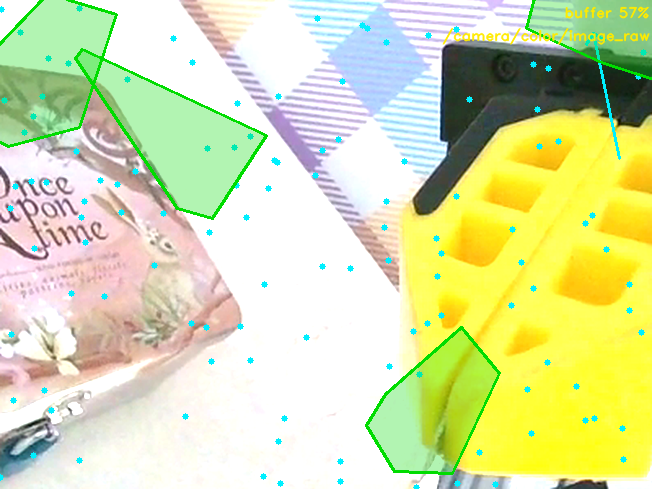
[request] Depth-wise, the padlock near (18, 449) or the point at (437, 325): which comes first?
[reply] The point at (437, 325).
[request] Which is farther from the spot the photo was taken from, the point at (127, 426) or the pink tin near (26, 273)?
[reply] The point at (127, 426).
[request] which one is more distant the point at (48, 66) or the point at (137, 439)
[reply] The point at (48, 66).
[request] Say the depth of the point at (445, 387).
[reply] 84 mm.
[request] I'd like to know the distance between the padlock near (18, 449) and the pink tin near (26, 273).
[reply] 77 mm.
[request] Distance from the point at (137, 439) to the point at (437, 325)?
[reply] 333 mm.
